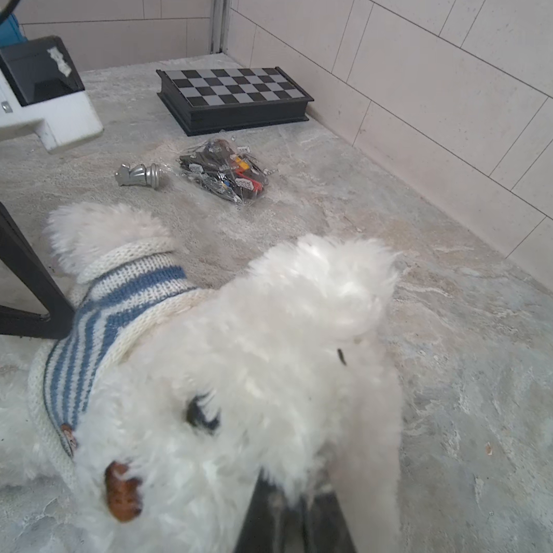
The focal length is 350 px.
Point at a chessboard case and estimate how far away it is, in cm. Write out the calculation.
Position in the image: (215, 100)
Edges: (164, 103), (313, 99)
Size in pixels = sqrt((313 - 164)**2 + (103 - 99)**2) = 149 px
True size ~ 26.0 cm
Depth = focal length * true size / size in pixels = 350 * 26.0 / 149 = 61.1 cm
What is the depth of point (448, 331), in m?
0.427
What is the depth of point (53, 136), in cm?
17.9
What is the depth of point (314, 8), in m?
0.630
